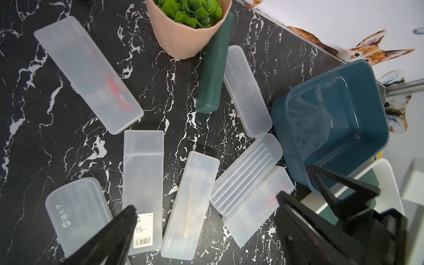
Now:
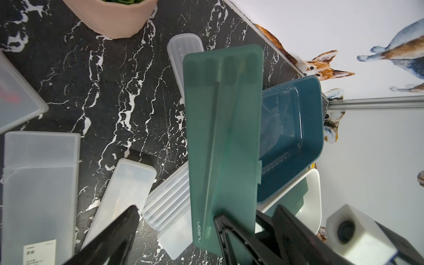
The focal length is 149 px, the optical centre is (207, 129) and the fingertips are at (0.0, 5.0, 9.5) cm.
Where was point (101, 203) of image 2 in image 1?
[179, 188]
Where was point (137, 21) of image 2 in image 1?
[204, 40]
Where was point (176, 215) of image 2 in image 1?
[239, 203]
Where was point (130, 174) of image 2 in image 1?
[199, 164]
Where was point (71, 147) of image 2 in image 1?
[160, 140]
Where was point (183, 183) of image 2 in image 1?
[241, 173]
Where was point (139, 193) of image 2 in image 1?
[207, 180]
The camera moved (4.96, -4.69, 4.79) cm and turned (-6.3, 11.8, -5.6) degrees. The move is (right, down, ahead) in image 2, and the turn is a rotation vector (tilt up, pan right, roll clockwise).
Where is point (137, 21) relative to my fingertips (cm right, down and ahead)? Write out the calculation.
In image 1: (204, 40)
Lens distortion: small
Without the rotation = (204, 40) rotated by (6.3, -11.8, 5.6) degrees = (182, 12)
Shift in x = 182 − 137 = 45 px
Pixels from centre = 182 − 207 = -25 px
Depth = (focal length × move right − pixels from centre × move ahead) / shift = (149 × 4.96 − (-25) × 4.79) / 45 = (739.04 − (-119.75)) / 45 = 858.79 / 45 = 19.1 cm
Right of the camera ≈ -8.9 cm
Down from the camera ≈ -13.0 cm
From the fingertips = (right, down, depth) − fingertips = (-8.9, -13.0, 19.1) − (0.0, 5.0, 9.5) = (-8.9, -18.0, 9.6) cm
Between the fingers? no
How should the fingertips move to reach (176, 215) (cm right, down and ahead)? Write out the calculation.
In image 1: (239, 203)
Lens distortion: small
Without the rotation = (239, 203) rotated by (6.3, -11.8, 5.6) degrees = (201, 184)
Shift in y = 184 − 215 = -31 px
Pixels from centre = 184 − 129 = 55 px
Depth = (focal length × move down − pixels from centre × move ahead) / shift = (149 × (-4.69) − 55 × 4.79) / (-31) = (-698.81 − 263.45) / (-31) = -962.26 / (-31) = 31.0 cm
Right of the camera ≈ -6.3 cm
Down from the camera ≈ 17.0 cm
From the fingertips = (right, down, depth) − fingertips = (-6.3, 17.0, 31.0) − (0.0, 5.0, 9.5) = (-6.3, 12.0, 21.5) cm
Between the fingers? no
